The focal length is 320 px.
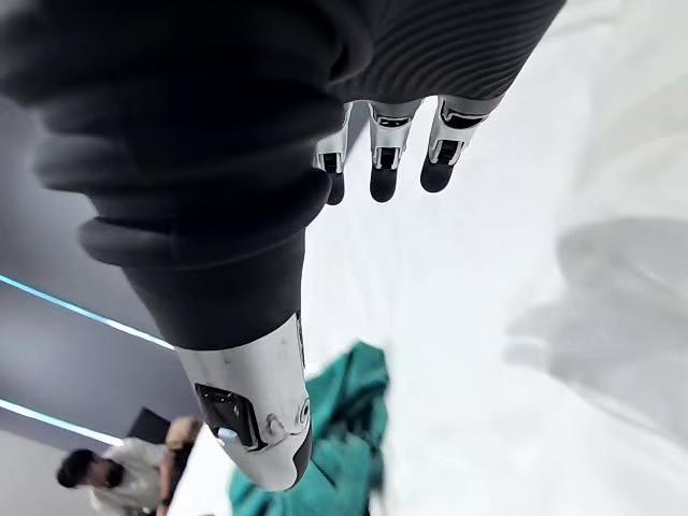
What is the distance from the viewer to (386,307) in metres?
0.356

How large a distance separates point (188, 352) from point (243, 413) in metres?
0.021

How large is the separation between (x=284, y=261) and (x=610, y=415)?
162mm

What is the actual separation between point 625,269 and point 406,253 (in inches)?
8.88

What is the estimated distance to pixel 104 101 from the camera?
4.2 centimetres

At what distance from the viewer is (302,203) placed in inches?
2.33

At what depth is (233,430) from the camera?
80 mm

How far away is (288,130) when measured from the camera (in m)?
0.047

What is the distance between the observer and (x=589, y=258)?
17.1cm

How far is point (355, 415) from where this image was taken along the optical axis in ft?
0.988

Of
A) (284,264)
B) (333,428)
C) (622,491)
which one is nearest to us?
(284,264)

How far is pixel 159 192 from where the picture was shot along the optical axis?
0.048m

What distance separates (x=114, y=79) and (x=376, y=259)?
41.6cm

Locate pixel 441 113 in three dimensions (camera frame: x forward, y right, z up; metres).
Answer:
(0.125, 0.041, 0.060)

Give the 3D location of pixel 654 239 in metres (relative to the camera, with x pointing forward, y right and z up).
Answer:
(0.151, 0.150, 0.015)

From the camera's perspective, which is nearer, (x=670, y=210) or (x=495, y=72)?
(x=495, y=72)

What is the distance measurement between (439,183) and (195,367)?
0.134 m

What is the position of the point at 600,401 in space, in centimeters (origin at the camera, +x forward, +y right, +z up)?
(14.5, 11.9, -5.9)

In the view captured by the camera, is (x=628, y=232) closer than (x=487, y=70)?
No

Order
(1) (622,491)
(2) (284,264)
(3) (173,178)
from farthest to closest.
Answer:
(1) (622,491) → (2) (284,264) → (3) (173,178)

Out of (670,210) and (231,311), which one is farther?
(670,210)

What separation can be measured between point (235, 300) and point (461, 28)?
74 mm

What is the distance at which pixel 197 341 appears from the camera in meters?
0.067
